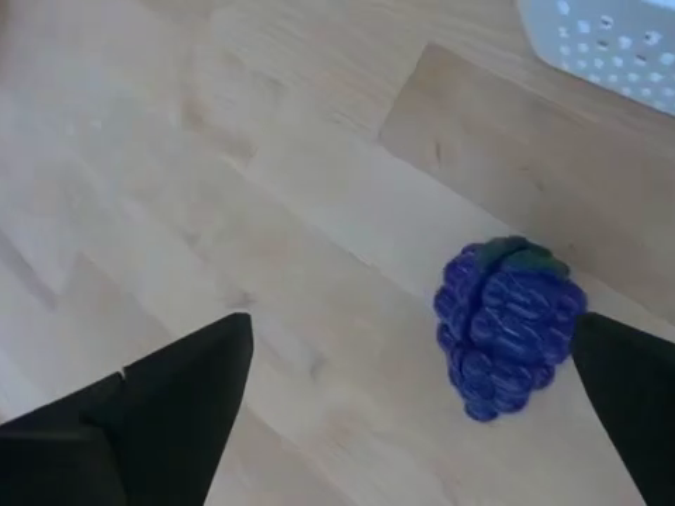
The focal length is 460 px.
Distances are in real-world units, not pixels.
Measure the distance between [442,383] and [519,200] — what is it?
7.5 cm

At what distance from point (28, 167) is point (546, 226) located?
0.903 feet

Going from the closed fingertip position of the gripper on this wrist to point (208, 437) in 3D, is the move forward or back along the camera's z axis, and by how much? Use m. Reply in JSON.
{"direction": "back", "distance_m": 0.021}

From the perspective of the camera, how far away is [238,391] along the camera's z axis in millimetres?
101

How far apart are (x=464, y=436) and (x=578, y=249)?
82 millimetres

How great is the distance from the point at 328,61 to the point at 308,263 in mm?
85

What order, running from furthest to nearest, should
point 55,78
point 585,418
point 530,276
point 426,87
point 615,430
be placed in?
point 55,78, point 426,87, point 585,418, point 530,276, point 615,430

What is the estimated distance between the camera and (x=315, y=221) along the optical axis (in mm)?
195

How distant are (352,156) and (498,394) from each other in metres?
0.107

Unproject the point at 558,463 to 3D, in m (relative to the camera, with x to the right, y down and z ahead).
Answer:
(0.079, 0.075, 0.156)

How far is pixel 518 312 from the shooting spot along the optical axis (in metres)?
0.126

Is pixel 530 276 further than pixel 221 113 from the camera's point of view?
No

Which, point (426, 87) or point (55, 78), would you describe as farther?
point (55, 78)

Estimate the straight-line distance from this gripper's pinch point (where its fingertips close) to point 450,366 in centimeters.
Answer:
4.4

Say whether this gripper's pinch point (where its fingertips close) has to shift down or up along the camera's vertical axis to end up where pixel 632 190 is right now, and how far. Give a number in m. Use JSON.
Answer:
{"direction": "up", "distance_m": 0.041}

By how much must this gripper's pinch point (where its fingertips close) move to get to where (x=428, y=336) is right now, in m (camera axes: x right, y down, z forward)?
(0.016, 0.013, 0.067)

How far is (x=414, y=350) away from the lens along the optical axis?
178 millimetres

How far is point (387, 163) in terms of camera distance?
0.181 metres

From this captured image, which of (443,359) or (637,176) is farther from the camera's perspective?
(443,359)

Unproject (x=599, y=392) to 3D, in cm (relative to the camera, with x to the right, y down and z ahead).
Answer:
(5.6, 3.0, 9.2)

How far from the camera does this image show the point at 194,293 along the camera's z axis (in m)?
0.223

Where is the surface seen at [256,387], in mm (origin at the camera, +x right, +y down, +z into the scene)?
(-36, 61, 210)

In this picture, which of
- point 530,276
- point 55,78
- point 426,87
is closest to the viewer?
point 530,276

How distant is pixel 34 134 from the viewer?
26.8 cm

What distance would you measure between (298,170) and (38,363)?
196 mm

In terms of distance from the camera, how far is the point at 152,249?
23.4cm

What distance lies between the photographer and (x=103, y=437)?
0.060 meters
